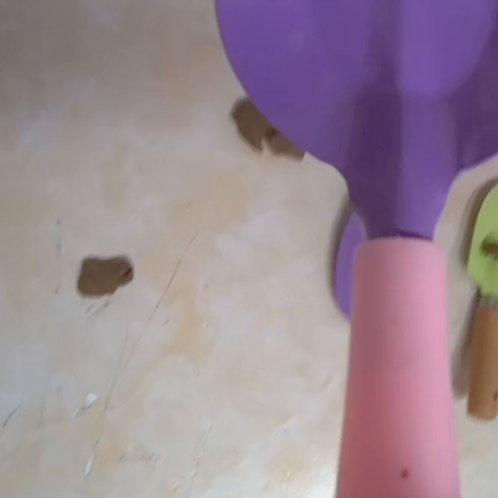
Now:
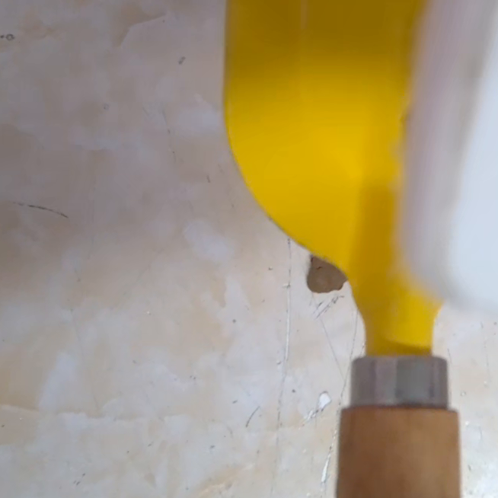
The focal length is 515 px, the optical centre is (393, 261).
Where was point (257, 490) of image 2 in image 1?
[13, 488]
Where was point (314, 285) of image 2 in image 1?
[84, 290]
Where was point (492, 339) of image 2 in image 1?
[256, 338]
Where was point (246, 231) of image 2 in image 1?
[11, 236]
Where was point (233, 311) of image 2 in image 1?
out of view
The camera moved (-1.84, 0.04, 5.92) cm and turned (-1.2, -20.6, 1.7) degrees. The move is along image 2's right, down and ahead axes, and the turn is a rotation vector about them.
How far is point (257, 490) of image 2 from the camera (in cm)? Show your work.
In image 1: (13, 488)
Lens distortion: small, but non-square pixels can throw off triangulation
Estimated depth: about 25.0 cm
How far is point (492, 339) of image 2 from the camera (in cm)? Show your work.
In image 1: (256, 338)
Lens distortion: small, but non-square pixels can throw off triangulation
Estimated depth: about 27.7 cm
